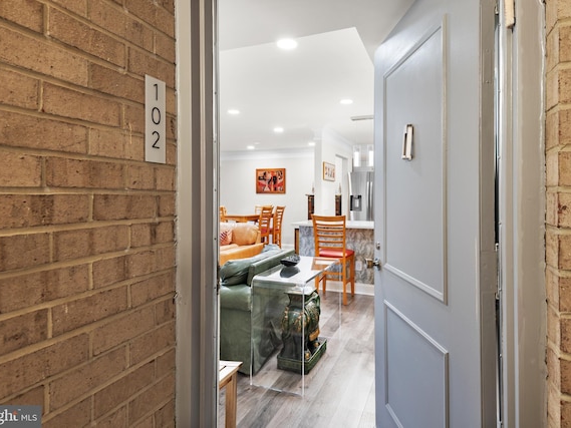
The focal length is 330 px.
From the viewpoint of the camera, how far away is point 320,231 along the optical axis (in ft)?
13.3

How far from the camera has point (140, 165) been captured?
0.88 m

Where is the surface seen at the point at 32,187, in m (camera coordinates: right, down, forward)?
(-0.48, -0.05, 0.64)

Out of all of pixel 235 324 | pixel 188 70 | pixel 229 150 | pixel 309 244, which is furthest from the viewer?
pixel 229 150

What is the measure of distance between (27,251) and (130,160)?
1.03 ft

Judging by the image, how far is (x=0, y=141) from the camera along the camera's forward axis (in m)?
0.59

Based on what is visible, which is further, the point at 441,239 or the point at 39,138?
the point at 441,239

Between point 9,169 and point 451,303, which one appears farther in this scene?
point 451,303

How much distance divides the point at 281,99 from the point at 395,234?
3.13 m

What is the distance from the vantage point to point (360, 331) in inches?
127

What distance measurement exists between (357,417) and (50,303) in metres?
1.84

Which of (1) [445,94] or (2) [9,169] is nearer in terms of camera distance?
(2) [9,169]

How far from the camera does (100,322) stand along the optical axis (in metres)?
0.77

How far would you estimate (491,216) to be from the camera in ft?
2.92

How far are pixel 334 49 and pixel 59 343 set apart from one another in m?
2.74

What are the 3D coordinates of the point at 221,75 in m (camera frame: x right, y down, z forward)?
(-0.64, -1.39, 3.34)

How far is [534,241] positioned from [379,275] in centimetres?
102

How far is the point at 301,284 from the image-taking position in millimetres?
2219

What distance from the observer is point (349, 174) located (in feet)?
24.8

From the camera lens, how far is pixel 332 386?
2.27 meters

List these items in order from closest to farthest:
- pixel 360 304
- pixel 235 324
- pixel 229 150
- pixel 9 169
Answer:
1. pixel 9 169
2. pixel 235 324
3. pixel 360 304
4. pixel 229 150

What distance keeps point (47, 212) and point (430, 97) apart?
1.19 m

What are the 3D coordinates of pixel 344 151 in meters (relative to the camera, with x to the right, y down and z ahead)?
(1.29, -1.35, 7.14)
